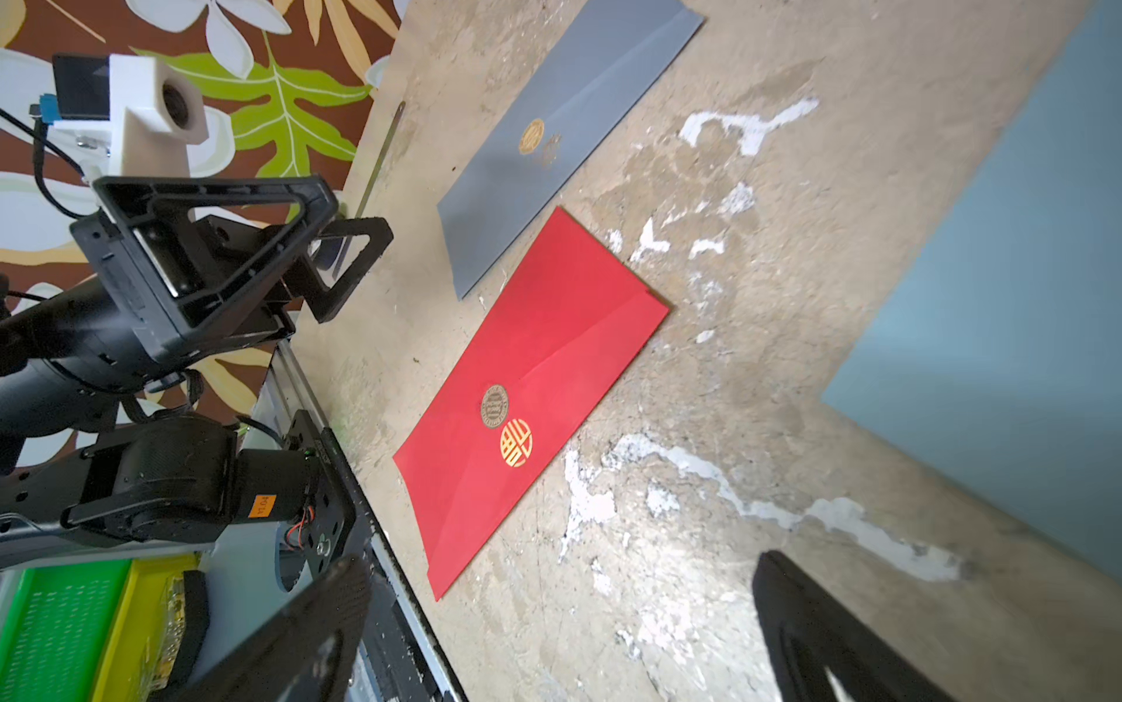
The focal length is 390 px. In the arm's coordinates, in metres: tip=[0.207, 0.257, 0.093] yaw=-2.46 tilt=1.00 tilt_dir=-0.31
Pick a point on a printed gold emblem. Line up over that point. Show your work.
Printed gold emblem: at (516, 444)
Spot straight below the gripper: (700, 543)
Offset right in the picture ≈ -0.102 m
Offset up in the picture ≈ 0.042 m
Picture right, in the arm's axes = (cos(yaw), sin(yaw)) = (cos(-2.46), sin(-2.46)) = (-0.777, -0.630)
Picture up, in the arm's axes = (-sin(yaw), cos(yaw)) = (0.630, -0.777)
Move = offset right · picture right + offset up · picture up = -0.102 · (-0.777, -0.630) + 0.042 · (0.630, -0.777) = (0.106, 0.032) m
Target = tip + move = (0.207, 0.257) + (0.106, 0.032) = (0.313, 0.289) m
Distance to move = √(0.106² + 0.032²) = 0.111 m
Lined up before moving (within 0.02 m)? 0.111 ≥ 0.02, so no
